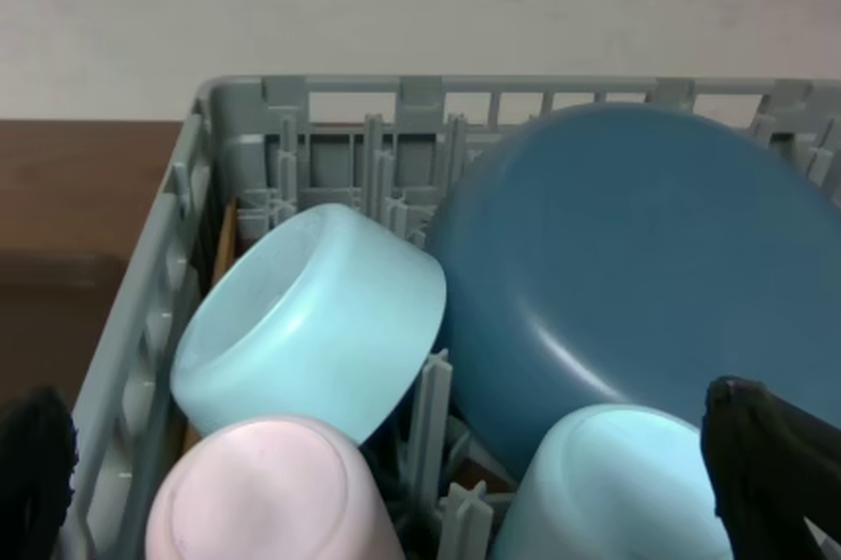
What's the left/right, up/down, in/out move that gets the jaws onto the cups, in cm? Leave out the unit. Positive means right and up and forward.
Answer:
-2.4, -5.9, +4.1
